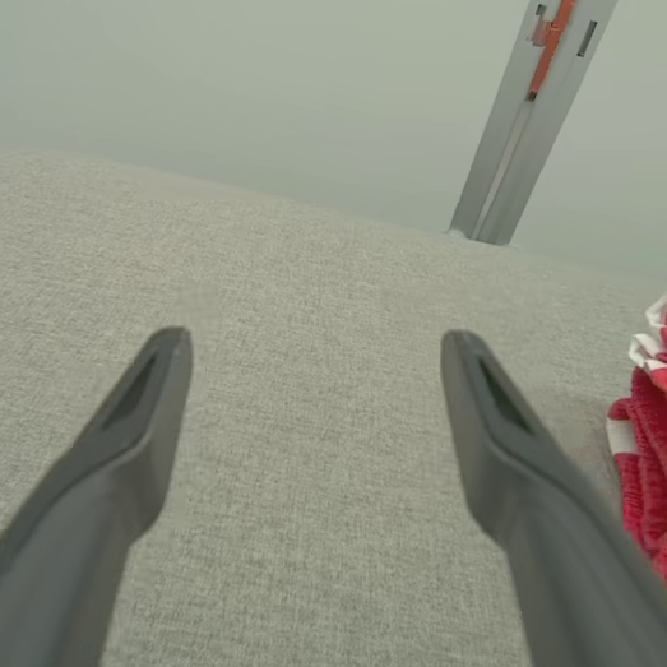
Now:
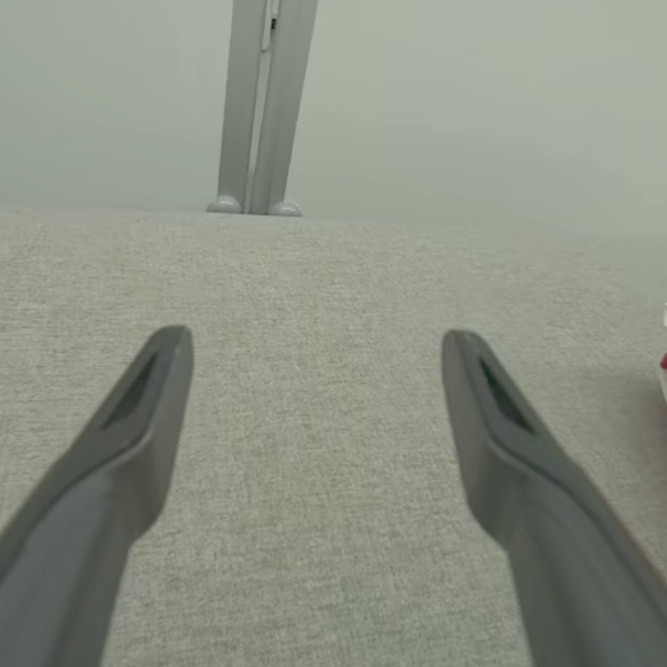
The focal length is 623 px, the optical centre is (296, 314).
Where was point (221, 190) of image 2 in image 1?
[453, 223]
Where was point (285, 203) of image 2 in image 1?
[510, 244]
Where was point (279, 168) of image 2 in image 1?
[513, 212]
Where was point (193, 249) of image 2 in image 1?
[476, 266]
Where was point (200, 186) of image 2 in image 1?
[436, 216]
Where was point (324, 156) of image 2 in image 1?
[559, 207]
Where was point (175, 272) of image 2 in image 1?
[466, 281]
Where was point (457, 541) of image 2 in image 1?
out of view
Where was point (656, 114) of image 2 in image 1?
out of view
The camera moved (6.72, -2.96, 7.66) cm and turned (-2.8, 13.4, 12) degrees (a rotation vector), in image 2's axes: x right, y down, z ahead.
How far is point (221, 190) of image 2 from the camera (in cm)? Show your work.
Match in image 1: (453, 223)
Lens distortion: small
Without the rotation = (453, 223) rotated by (2.8, -13.4, -12) degrees = (281, 179)
Disparity in x = 281 - 221 = 60 px
Pixels from centre = 281 - 296 = -15 px
Depth = (focal length * move right - pixels from centre * move ahead) / disparity = (623 * 6.72 - (-15) * 7.66) / 60 = (4186.56 - (-114.9)) / 60 = 4301.46 / 60 = 71.7 cm
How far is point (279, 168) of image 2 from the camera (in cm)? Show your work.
Match in image 1: (513, 212)
Lens distortion: small
Without the rotation = (513, 212) rotated by (2.8, -13.4, -12) degrees = (334, 160)
Disparity in x = 334 - 279 = 55 px
Pixels from centre = 334 - 296 = 38 px
Depth = (focal length * move right - pixels from centre * move ahead) / disparity = (623 * 6.72 - 38 * 7.66) / 55 = (4186.56 - 291.08) / 55 = 3895.48 / 55 = 70.8 cm
